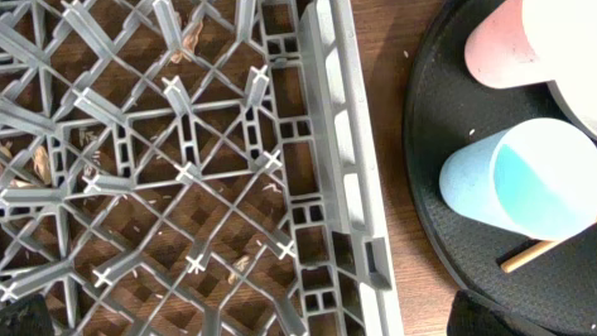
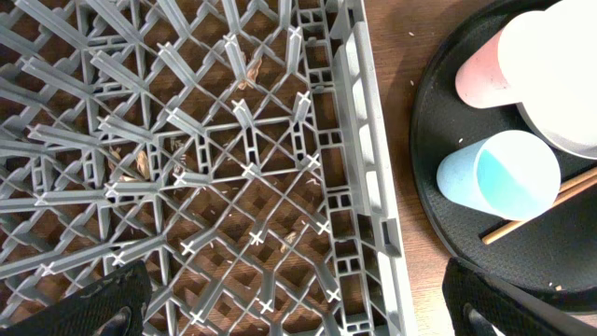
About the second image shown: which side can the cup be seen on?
Right
